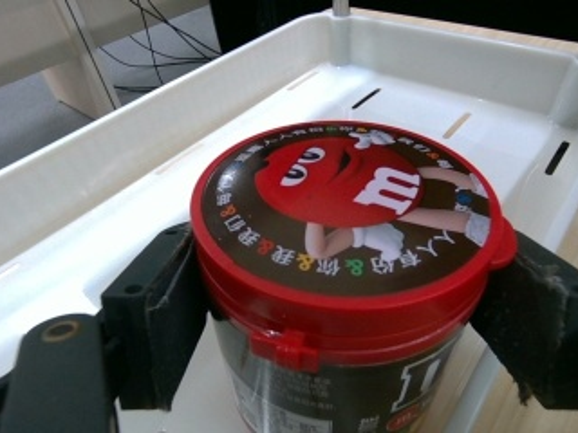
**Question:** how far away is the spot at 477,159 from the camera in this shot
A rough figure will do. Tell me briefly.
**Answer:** Estimated at 8 inches.

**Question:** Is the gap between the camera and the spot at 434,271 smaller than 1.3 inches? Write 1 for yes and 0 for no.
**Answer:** 0

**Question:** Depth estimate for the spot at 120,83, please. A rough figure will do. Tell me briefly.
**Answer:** Close to 73 inches.

